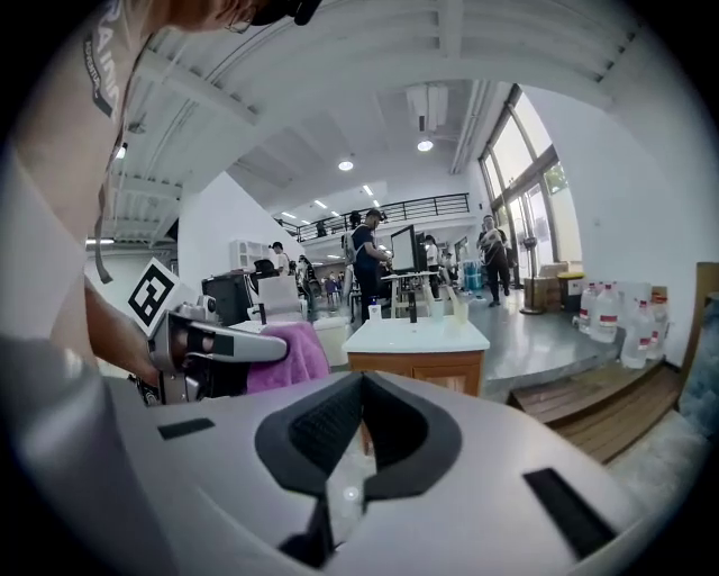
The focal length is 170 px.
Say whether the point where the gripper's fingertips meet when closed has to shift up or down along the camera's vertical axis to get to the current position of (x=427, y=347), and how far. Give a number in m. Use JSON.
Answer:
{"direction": "down", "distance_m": 0.176}

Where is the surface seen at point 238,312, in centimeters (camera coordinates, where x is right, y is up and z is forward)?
(-174.3, -32.4, 203.7)

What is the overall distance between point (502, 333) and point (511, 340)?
0.709ft

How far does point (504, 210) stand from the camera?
12.128 ft

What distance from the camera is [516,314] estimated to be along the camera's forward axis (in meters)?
2.03

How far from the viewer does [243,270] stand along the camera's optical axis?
228.6 centimetres

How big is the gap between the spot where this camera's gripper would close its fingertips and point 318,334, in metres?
1.40

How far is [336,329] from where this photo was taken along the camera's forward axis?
1.43 metres

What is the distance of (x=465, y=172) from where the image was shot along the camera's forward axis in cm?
513.7

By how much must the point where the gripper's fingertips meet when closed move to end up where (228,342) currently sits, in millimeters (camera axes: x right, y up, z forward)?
(-124, 1, 28)

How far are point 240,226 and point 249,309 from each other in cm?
302.7

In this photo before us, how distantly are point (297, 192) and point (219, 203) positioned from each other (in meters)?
4.45

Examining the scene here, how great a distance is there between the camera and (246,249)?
132.35 inches

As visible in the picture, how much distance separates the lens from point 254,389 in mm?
159

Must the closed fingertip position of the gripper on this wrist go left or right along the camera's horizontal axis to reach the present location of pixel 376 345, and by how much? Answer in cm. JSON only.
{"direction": "right", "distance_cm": 6.3}

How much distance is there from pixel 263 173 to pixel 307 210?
247.4 centimetres

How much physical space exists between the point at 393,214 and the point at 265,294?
5982 millimetres

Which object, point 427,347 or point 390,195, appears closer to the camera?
point 427,347

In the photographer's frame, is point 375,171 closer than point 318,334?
No

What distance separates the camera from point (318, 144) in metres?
4.76

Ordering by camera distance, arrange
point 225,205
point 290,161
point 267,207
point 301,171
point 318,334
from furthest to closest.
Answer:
point 267,207, point 301,171, point 290,161, point 225,205, point 318,334

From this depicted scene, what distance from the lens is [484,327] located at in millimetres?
1844

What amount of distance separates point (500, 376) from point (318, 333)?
1450mm

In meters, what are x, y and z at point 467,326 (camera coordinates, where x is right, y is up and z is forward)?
(0.518, -0.189, 0.758)

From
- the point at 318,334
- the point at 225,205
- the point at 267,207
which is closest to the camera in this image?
the point at 318,334

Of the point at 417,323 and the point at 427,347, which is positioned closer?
the point at 427,347

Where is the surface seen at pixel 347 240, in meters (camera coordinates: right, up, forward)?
(-0.217, 0.655, 2.221)
